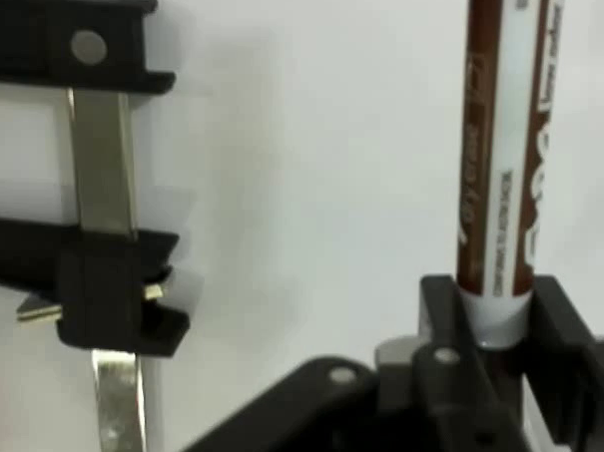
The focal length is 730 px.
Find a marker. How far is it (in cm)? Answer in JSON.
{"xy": [512, 132], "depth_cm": 13.0}
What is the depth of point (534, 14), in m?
0.122
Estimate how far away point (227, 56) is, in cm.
22.6
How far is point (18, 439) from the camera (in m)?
0.298
